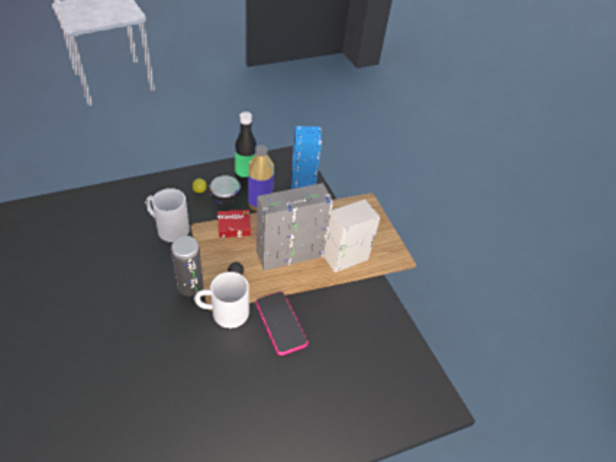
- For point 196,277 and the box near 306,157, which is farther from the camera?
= box near 306,157
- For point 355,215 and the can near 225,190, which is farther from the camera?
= can near 225,190
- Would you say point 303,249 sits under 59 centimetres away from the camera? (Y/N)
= N
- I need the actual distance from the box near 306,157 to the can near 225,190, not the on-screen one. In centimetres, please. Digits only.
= 24
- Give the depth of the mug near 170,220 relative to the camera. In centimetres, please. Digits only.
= 115
